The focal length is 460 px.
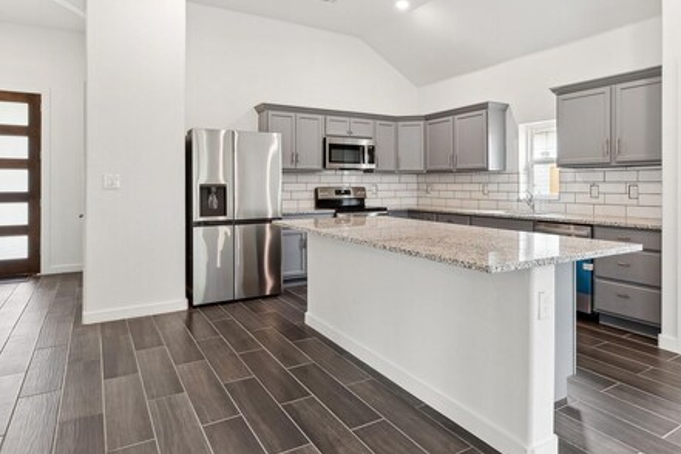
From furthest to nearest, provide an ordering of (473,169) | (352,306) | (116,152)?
(473,169) → (116,152) → (352,306)

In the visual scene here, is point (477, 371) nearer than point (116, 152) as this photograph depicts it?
Yes

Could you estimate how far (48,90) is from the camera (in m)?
6.28

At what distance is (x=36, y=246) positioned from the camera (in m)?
6.42

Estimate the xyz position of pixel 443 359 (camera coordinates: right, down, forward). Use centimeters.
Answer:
(54, 68, 237)

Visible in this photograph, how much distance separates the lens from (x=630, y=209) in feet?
12.9

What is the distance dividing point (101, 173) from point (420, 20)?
3.82 metres

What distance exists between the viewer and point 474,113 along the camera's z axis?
5333mm

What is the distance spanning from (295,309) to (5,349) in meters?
2.11

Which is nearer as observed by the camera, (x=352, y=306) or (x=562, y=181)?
(x=352, y=306)

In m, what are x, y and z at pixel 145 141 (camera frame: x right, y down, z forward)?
(-1.72, -0.78, 4.31)

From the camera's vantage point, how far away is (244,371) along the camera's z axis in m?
3.04

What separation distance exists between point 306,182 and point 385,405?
3.92 m

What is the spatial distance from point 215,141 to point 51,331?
2.06 metres

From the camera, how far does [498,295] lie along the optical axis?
200 centimetres

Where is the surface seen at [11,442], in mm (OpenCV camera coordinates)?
(-1468, 965, 2350)

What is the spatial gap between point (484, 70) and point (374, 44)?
5.35 feet

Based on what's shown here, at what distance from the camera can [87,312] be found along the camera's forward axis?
419 cm

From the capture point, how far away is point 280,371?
3.01m

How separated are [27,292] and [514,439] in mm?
5348

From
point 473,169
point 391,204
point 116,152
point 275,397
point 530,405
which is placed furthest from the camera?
point 391,204

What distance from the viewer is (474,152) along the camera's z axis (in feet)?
17.6

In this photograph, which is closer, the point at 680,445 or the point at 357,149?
the point at 680,445
